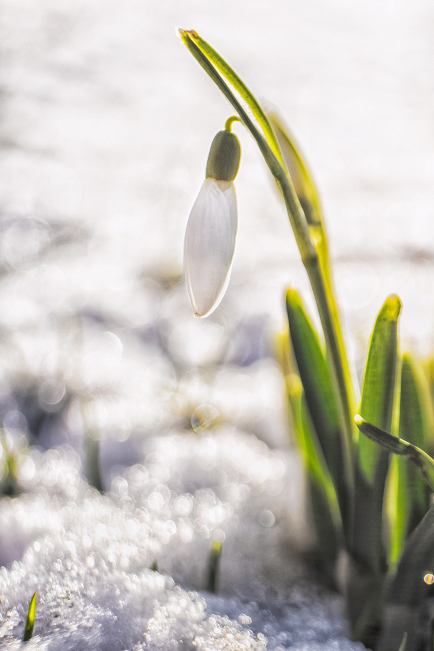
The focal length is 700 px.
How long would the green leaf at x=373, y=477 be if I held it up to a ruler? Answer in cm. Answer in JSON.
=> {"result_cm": 4}
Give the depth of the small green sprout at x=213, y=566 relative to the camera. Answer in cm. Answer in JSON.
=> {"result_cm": 9}
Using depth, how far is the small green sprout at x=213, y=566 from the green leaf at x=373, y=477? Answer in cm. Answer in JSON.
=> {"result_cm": 2}
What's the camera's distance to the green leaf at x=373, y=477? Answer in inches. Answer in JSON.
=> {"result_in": 3}
